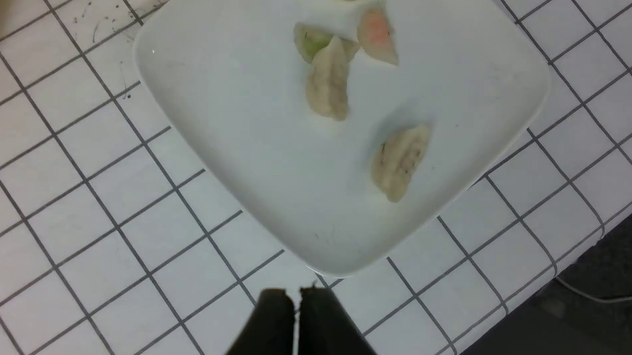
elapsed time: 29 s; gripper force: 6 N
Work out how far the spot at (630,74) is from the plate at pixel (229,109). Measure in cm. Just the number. 30.6
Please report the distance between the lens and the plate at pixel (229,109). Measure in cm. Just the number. 42.2
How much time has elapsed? 29 s
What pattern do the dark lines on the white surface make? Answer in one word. Grid
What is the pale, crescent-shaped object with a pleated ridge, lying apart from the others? It looks like a dumpling, or a toy one.
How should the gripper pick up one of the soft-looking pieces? Gently, by its sides, without squeezing hard.
